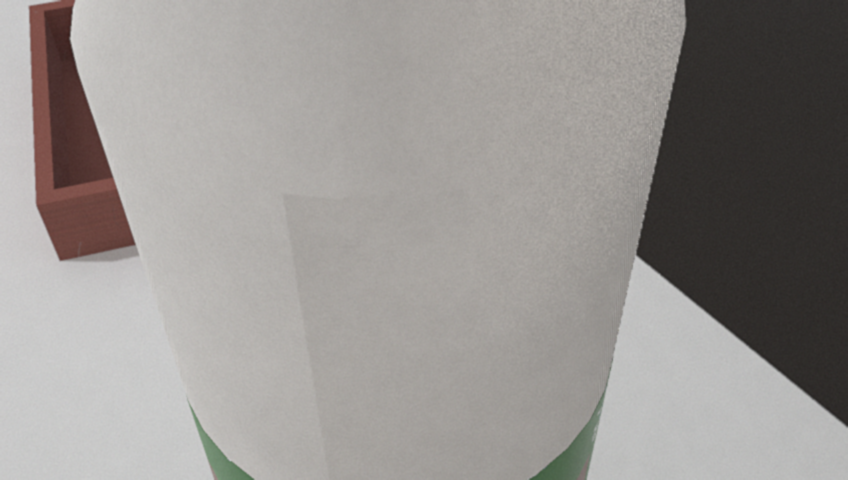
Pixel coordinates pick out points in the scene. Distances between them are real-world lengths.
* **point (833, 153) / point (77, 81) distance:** 0.461 m
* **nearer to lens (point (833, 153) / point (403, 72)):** point (403, 72)
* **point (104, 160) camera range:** 0.460 m
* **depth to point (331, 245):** 0.118 m
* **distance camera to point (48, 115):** 0.434 m
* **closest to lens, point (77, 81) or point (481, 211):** point (481, 211)
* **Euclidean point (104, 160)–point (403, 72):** 0.384 m
